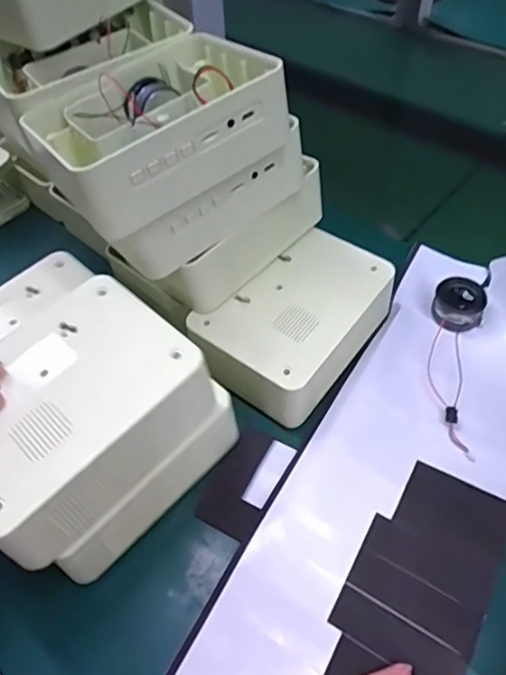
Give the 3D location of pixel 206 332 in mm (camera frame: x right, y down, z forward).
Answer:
(-34, -4, 402)

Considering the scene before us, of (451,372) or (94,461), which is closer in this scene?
(94,461)

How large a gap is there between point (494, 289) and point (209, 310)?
23.3cm

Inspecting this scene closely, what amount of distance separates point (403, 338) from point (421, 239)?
130 mm

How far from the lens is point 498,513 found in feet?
1.198

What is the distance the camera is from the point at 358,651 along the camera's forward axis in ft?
1.063

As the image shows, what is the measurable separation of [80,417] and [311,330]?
0.561 ft

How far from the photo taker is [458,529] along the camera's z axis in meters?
0.362

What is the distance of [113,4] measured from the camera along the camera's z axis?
1.312 ft

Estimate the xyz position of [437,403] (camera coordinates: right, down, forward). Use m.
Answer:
(0.133, 0.047, 0.407)

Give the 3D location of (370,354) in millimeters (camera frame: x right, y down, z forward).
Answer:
(91, 13, 432)

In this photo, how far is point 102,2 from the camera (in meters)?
0.388

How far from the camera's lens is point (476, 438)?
1.290 ft

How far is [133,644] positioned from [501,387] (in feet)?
0.982

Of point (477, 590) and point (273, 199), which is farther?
point (273, 199)

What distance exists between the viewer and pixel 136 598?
0.343m

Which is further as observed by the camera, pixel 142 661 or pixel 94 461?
pixel 142 661

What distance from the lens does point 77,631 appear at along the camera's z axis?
324mm

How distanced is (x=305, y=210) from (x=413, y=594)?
0.266m

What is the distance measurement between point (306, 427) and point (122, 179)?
215mm

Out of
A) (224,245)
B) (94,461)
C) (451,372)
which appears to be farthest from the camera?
(451,372)

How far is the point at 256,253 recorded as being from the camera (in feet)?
1.333

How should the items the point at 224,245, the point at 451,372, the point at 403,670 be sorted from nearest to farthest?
the point at 403,670 < the point at 224,245 < the point at 451,372
